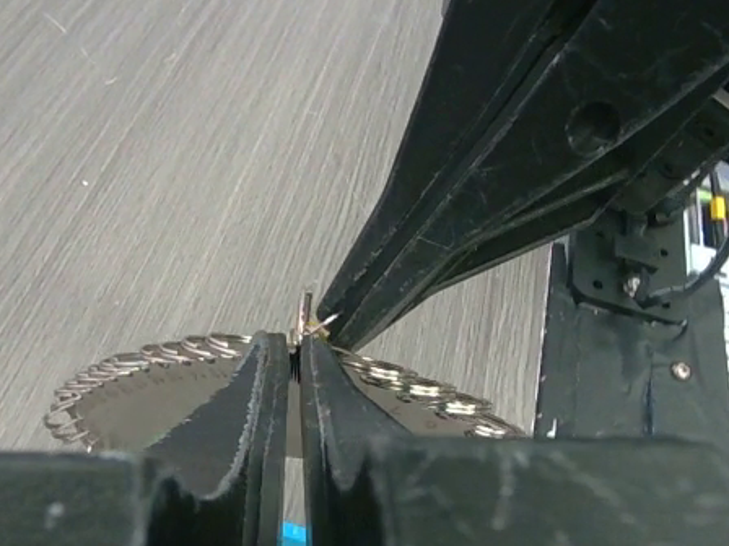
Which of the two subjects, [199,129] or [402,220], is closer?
[402,220]

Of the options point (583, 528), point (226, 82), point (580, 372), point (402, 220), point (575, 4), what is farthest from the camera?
point (226, 82)

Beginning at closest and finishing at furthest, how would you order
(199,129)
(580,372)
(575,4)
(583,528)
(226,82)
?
(583,528) → (575,4) → (580,372) → (199,129) → (226,82)

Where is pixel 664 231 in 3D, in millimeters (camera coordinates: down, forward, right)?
(-27, 426, 191)

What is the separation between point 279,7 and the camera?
51.1 cm

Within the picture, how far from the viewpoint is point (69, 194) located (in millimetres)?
373

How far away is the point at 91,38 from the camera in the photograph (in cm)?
45.4

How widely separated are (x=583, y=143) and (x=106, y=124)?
0.37m

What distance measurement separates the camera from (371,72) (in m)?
0.48

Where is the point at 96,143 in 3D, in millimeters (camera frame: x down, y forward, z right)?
(-84, 398, -173)

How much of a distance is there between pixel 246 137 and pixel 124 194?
0.300 feet

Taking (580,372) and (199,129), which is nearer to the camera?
(580,372)

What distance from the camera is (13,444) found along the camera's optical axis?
0.29 metres

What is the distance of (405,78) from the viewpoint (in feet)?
1.59

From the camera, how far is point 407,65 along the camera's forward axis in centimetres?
49.5

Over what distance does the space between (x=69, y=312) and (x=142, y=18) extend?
0.861 feet

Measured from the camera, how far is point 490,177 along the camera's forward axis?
0.413ft

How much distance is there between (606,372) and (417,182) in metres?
0.27

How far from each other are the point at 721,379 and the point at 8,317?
39.3 centimetres

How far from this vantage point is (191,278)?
35.5cm

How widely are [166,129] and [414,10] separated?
24.6cm

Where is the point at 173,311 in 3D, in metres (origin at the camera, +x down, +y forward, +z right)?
(0.021, 0.341, -0.104)

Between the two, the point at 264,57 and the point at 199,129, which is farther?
the point at 264,57
